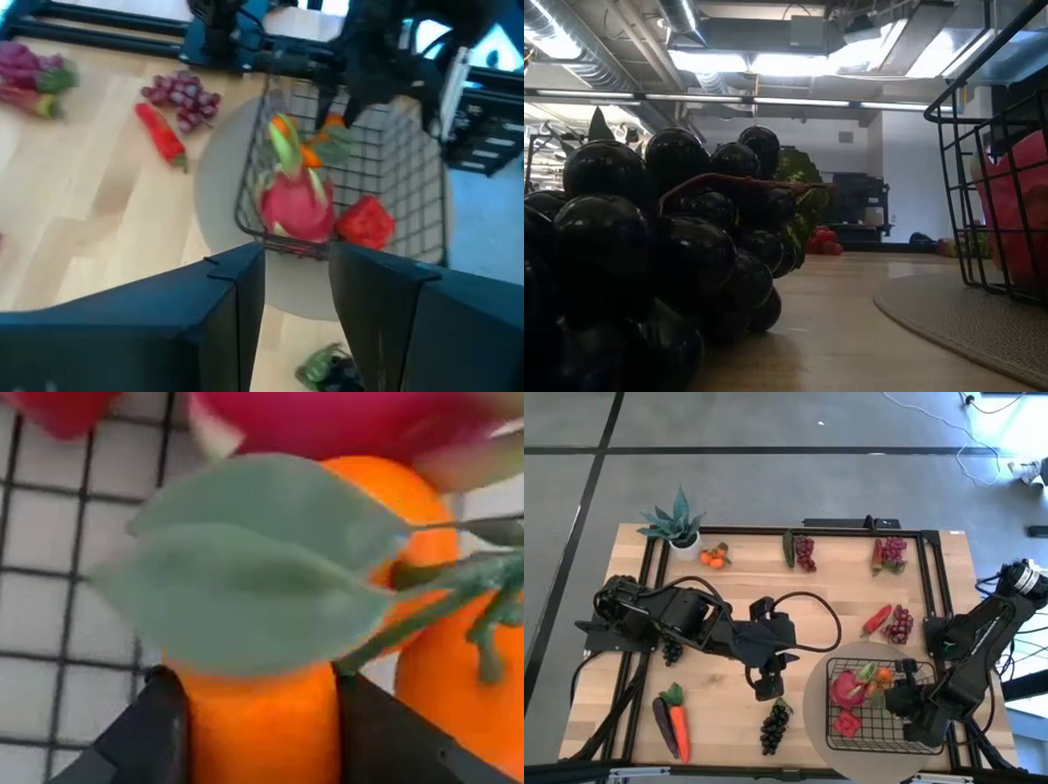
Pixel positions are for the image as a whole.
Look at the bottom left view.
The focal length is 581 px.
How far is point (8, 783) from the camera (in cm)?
19.0
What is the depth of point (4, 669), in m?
0.192
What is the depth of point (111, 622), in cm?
19.7
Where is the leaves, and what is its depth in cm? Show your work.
Position in the image: (250, 569)
Edge pixels: (110, 565), (356, 642)
Span in the image = √((356 − 110)² + (642 − 565)²) = 258 px
True span ≈ 4.2 cm
Distance from the camera = focal length × true span / span in the image = 581 × 4.2 / 258 = 9.5 cm
